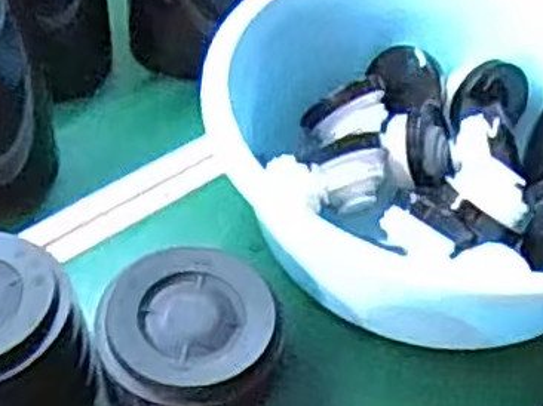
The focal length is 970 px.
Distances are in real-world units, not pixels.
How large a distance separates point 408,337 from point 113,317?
0.208m

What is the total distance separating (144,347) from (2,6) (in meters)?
0.272

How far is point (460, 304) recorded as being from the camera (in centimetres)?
68.9

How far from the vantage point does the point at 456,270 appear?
2.298 ft

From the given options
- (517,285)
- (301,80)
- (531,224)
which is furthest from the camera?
(301,80)

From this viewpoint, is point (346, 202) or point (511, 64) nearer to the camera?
point (346, 202)

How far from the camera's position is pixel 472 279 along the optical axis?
2.277 feet

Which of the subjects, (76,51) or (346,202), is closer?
(346,202)

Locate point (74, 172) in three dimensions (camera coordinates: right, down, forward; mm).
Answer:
(-179, -28, 897)

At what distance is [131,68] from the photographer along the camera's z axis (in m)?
0.929

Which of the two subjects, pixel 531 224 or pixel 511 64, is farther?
pixel 511 64

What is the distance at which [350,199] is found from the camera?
772 millimetres

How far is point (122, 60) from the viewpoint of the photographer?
91.9 centimetres

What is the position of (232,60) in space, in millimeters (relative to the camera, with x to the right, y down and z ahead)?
(-29, -106, 725)

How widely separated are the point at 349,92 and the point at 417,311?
22.2 centimetres

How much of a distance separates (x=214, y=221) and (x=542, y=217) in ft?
0.856

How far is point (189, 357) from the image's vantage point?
63.0 cm

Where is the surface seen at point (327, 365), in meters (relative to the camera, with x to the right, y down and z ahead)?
(0.041, 0.119, 0.710)

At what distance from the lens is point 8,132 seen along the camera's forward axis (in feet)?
2.545

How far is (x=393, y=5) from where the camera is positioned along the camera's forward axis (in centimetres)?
86.0

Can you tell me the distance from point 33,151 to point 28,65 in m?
0.078

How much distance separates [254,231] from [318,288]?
4.28 inches

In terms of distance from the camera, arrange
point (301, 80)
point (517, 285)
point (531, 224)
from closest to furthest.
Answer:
point (517, 285) < point (531, 224) < point (301, 80)
